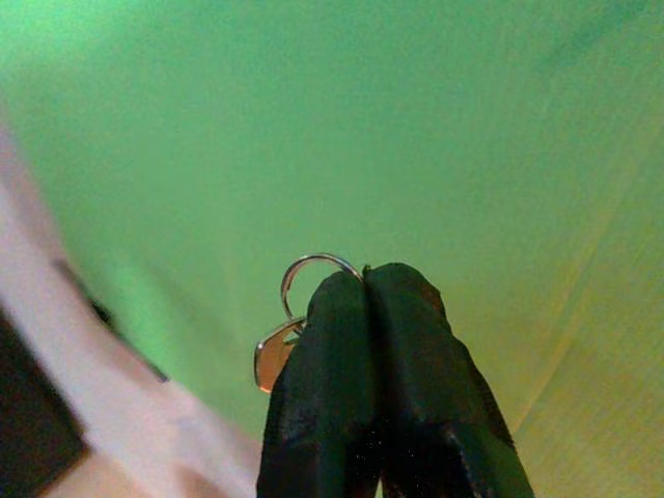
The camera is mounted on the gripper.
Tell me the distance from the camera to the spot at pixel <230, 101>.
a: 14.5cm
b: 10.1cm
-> a
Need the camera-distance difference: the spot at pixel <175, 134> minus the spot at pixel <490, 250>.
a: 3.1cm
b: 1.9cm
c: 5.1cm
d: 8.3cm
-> c
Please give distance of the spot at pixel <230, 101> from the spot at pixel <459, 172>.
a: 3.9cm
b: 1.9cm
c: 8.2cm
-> c
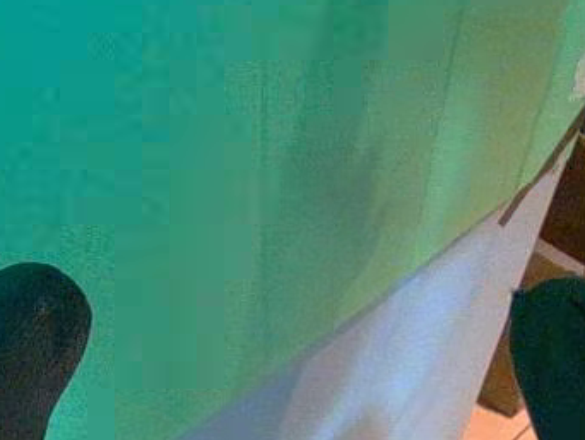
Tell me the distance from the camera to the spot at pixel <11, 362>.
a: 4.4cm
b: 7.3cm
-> b
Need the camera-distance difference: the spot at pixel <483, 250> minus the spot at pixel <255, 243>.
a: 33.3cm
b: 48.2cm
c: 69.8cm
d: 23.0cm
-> d
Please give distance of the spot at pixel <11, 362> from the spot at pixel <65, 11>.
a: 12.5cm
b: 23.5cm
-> a
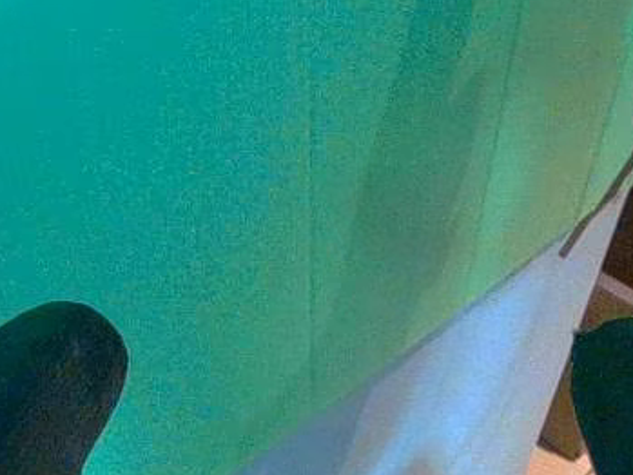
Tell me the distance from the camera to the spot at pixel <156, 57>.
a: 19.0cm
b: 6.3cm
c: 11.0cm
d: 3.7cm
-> a
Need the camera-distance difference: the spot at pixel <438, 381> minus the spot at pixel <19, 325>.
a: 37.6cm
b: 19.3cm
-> a
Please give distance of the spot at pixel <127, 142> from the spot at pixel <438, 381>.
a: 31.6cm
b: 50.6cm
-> a
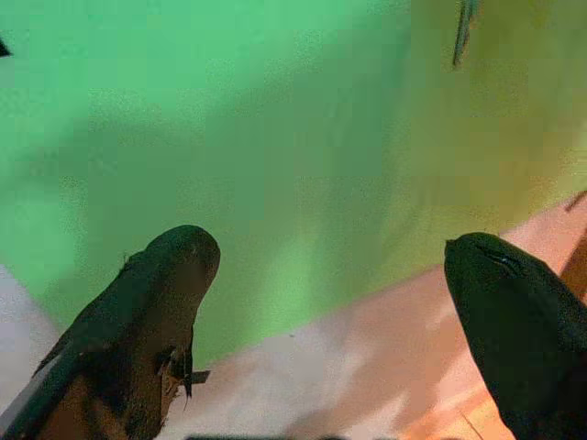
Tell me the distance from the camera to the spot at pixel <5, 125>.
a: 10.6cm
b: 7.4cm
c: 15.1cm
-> c
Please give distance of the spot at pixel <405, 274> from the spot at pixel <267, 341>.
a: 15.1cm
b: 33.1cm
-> a
